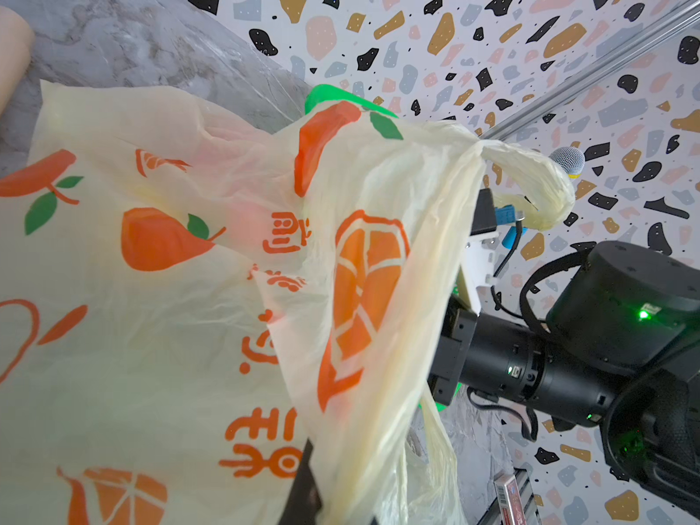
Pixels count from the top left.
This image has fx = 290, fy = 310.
closer: pixel 614,371 or pixel 538,115: pixel 614,371
pixel 292,80 z-depth: 485 millimeters
pixel 283,83 depth value: 464 millimeters
sensor-to-pixel 637,346 distance: 174 millimeters
viewer distance to pixel 290,49: 480 millimeters
range to pixel 525,54: 603 millimeters
